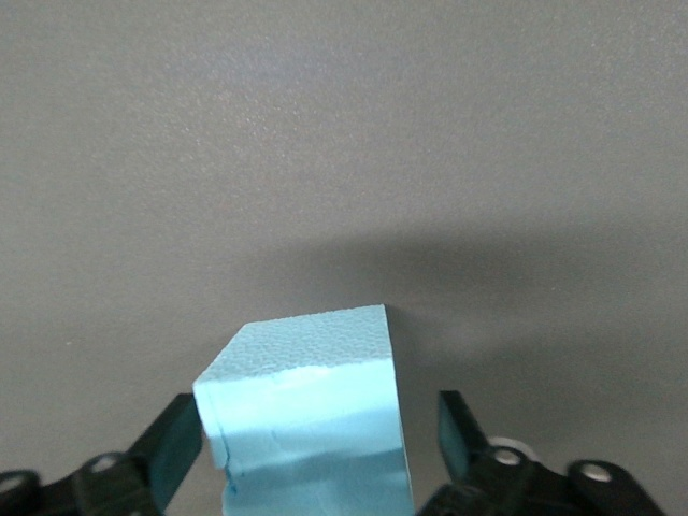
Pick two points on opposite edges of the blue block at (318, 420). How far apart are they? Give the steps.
Actual size: about 5.4 cm
Edges: (207, 436), (398, 409)
Size in pixels = sqrt((398 - 207)^2 + (436 - 409)^2) = 193 px
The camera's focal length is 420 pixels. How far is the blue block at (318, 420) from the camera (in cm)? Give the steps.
Depth = focal length * actual size / size in pixels = 420 * 5.4 / 193 = 11.8 cm
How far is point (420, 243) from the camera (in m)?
0.167
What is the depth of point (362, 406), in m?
0.112
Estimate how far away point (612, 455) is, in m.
0.179
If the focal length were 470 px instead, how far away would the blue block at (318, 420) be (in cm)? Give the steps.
Depth = focal length * actual size / size in pixels = 470 * 5.4 / 193 = 13.2 cm
